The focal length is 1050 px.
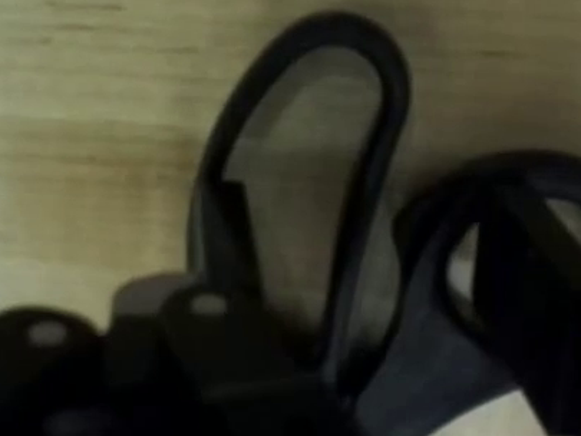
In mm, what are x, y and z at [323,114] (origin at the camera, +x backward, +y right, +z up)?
(-179, 5, 18)

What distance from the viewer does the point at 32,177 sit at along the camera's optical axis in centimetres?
18.5

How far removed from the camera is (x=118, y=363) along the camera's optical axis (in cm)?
12.1

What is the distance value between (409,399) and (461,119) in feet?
0.161

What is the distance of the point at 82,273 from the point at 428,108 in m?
0.068

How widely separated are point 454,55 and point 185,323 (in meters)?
0.077

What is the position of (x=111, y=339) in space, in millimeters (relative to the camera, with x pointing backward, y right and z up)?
(-126, -22, -15)

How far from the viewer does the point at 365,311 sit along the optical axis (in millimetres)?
187

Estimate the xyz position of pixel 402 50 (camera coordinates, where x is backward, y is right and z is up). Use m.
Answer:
(-0.175, 0.018, 0.028)

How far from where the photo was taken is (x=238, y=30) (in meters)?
0.175

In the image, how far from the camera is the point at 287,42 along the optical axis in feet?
0.569

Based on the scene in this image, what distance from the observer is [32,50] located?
0.584 feet

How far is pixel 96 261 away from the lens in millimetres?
188

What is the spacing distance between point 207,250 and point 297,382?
0.043 meters

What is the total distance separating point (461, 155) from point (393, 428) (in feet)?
0.162

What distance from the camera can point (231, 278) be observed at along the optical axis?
135 mm

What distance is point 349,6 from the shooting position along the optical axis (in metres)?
0.174

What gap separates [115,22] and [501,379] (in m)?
0.090
